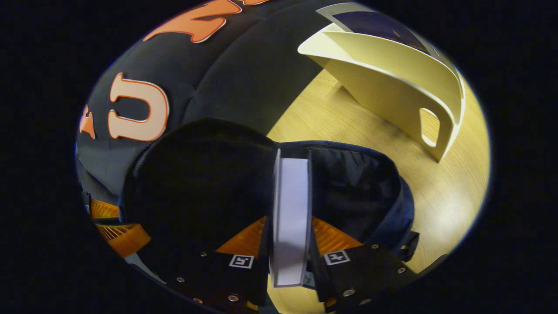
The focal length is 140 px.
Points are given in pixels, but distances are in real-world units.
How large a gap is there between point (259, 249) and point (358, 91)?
26.0 cm

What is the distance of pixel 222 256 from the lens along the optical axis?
0.199 ft

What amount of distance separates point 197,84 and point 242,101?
156 mm

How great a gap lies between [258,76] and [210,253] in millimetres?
439

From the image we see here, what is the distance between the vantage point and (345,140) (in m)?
0.259

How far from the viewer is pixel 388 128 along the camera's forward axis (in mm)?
186

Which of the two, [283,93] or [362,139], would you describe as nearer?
[362,139]

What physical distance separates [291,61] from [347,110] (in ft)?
0.815

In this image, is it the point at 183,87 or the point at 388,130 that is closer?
the point at 388,130

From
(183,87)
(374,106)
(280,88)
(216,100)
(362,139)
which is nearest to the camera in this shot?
(374,106)

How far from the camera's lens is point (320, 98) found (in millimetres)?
354

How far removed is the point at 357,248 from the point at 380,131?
0.227m

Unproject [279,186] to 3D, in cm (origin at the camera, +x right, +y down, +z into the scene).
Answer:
(0.0, 2.6, 12.6)

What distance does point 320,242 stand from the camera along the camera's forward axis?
8.5 centimetres

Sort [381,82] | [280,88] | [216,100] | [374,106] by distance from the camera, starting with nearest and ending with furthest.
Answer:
[381,82] < [374,106] < [216,100] < [280,88]

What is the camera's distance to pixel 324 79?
364 millimetres

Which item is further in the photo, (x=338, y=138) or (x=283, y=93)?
(x=283, y=93)

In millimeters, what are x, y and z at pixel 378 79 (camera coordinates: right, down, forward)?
(99, -93, 90)

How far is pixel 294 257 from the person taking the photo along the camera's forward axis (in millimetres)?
96

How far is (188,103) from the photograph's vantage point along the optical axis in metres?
0.311

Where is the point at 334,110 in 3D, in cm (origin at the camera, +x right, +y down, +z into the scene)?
(13.2, -13.9, 30.4)

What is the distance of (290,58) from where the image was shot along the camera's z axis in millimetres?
312

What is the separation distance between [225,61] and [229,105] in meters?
0.162
